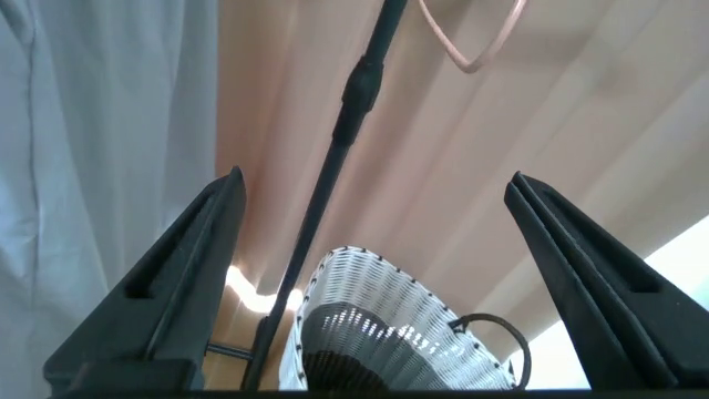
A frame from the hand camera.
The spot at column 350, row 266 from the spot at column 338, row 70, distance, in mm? 363 millimeters
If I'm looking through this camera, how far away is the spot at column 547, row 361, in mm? 908 millimeters
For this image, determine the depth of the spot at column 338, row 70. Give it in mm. 650 millimeters
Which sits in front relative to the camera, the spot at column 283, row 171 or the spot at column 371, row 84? The spot at column 371, row 84
